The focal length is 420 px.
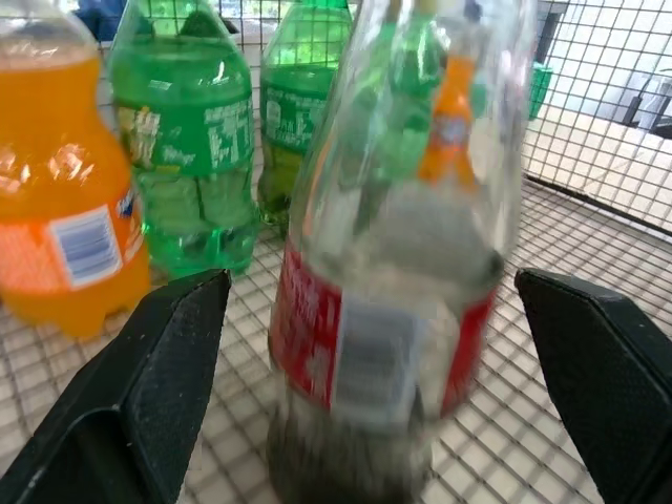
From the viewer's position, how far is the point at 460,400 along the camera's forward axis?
10.0cm

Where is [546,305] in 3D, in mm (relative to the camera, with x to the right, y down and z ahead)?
(45, 11, 89)

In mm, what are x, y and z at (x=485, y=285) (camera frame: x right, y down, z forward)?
(29, 6, 83)

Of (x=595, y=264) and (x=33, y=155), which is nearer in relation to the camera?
(x=33, y=155)

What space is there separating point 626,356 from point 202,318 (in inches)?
2.97

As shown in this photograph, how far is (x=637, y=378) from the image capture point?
0.06 meters

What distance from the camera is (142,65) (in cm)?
16.6

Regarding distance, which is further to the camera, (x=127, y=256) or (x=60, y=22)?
(x=127, y=256)

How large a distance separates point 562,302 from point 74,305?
0.18 metres

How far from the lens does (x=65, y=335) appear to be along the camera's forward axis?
0.19 metres

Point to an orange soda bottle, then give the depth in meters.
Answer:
(64, 180), 0.152 meters

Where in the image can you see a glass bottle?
[394, 240]

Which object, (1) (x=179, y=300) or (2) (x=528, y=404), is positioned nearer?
(1) (x=179, y=300)

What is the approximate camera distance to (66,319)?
0.18 metres

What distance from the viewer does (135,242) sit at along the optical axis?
184 mm

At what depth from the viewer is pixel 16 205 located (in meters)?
0.15

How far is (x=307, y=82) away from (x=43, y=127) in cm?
12.1

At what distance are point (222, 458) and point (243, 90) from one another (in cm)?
15.0

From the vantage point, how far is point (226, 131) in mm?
181
